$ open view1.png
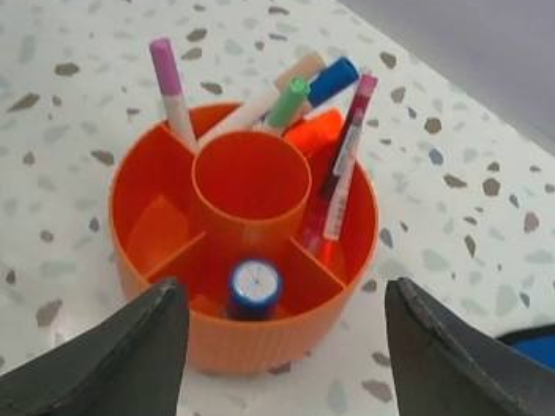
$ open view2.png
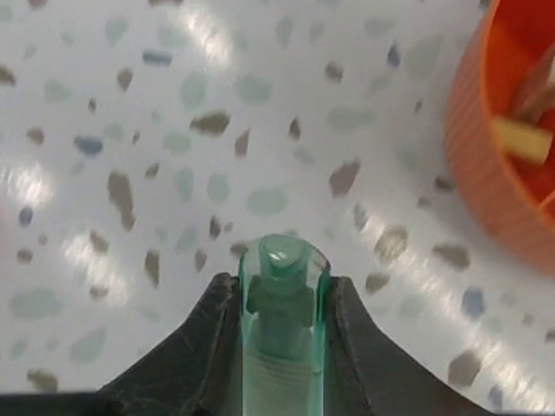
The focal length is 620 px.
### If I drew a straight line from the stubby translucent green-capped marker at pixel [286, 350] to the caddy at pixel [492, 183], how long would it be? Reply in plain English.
About 0.133 metres.

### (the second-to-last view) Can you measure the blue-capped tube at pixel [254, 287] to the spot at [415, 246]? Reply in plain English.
~0.179 metres

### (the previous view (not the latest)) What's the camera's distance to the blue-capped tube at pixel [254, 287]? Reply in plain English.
Somewhere near 0.316 metres.

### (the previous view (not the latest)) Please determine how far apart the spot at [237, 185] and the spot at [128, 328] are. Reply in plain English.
They're about 0.260 metres apart.

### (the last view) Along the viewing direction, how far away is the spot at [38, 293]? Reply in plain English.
That's 0.321 metres.

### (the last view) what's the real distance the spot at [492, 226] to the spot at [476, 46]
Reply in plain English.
My estimate is 0.077 metres.

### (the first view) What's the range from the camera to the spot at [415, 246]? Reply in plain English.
Roughly 0.454 metres.

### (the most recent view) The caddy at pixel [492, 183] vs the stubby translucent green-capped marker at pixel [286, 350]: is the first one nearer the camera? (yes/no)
no

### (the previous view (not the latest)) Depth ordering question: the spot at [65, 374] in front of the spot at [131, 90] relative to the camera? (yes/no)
yes

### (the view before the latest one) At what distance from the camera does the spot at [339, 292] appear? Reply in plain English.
The camera is 0.324 metres from the spot at [339, 292].

